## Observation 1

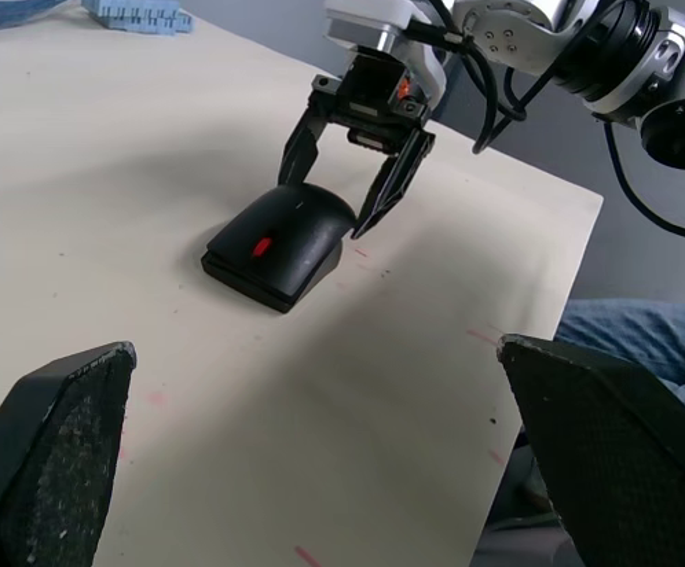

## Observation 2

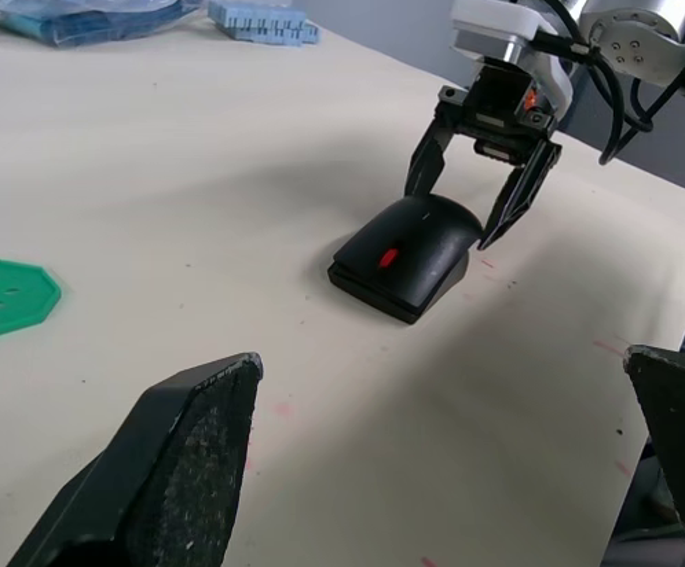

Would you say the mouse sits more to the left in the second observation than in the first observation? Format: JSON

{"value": "no"}

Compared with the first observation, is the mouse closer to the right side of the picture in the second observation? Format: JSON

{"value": "yes"}

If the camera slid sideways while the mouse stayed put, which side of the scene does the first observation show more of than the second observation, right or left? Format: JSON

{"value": "right"}

